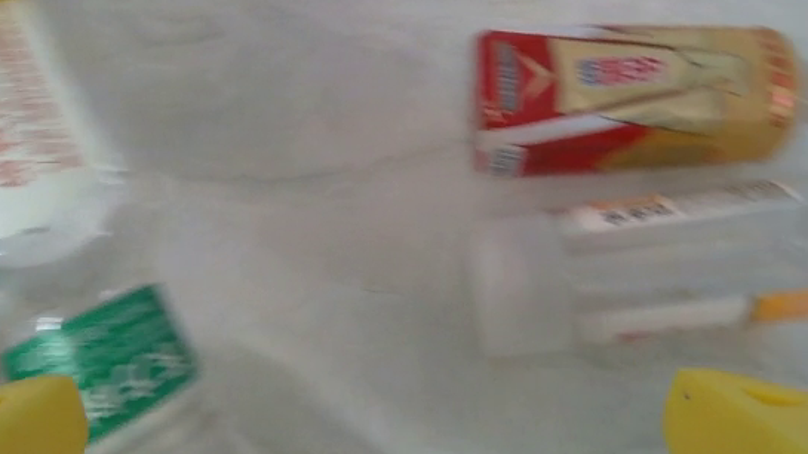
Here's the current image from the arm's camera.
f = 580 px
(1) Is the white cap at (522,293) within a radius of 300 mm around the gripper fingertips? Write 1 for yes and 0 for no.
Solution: 1
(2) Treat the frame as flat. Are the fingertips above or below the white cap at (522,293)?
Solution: below
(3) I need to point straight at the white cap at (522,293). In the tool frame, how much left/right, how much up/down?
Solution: 60 mm right, 65 mm down
